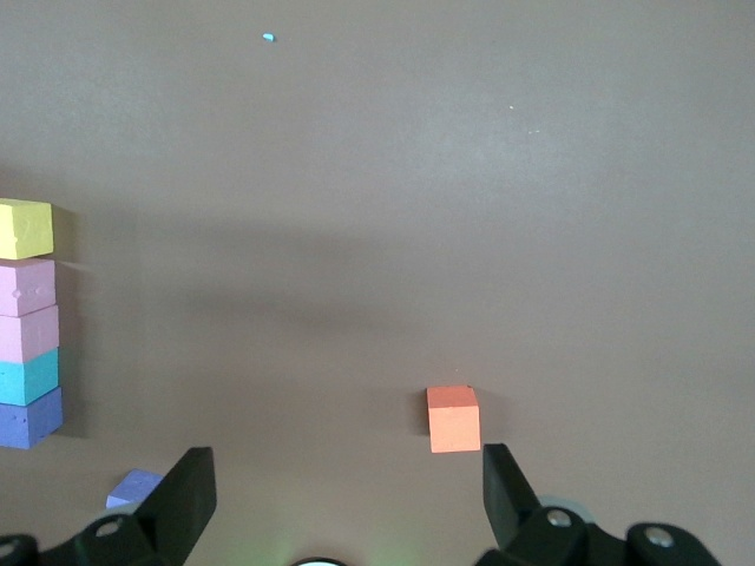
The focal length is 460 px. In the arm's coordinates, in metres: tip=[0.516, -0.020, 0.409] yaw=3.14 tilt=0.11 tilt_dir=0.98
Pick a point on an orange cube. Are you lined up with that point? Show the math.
Orange cube: at (452, 403)
Going straight down, the gripper lands at: (389, 263)
Offset right in the picture ≈ 0.077 m
Offset up in the picture ≈ -0.169 m
Picture right, in the arm's axes = (cos(yaw), sin(yaw)) = (cos(3.14), sin(3.14)) = (-1.000, 0.002)
Picture up, in the arm's axes = (-sin(yaw), cos(yaw)) = (-0.002, -1.000)
Move = offset right · picture right + offset up · picture up = 0.077 · (-1.000, 0.002) + (-0.169) · (-0.002, -1.000) = (-0.077, 0.169) m
New position = tip + move = (0.516, -0.020) + (-0.077, 0.169) = (0.439, 0.149) m
Length of the move = √((-0.077)² + 0.169²) = 0.186 m
Lined up (within 0.02 m)? 0.186 ≥ 0.02, so no
